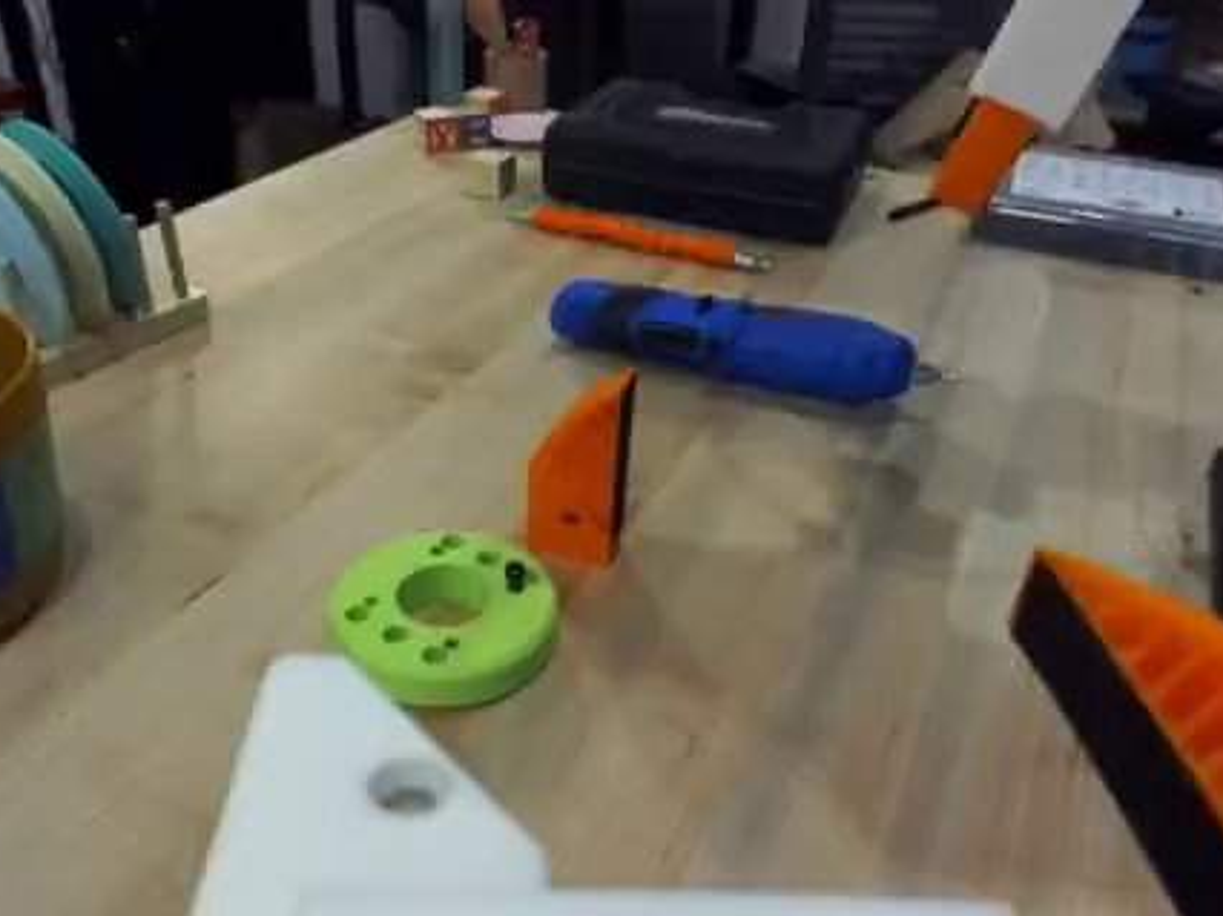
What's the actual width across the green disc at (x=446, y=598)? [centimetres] Maybe 8.6 centimetres.
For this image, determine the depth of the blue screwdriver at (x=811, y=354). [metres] Estimated at 0.567 metres.
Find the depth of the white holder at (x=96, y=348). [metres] It's roughly 0.594 metres from the lens.
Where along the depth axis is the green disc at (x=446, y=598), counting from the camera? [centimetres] Looks like 43.1 centimetres.
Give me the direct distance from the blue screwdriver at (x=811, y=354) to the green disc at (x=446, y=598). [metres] ~0.261 metres
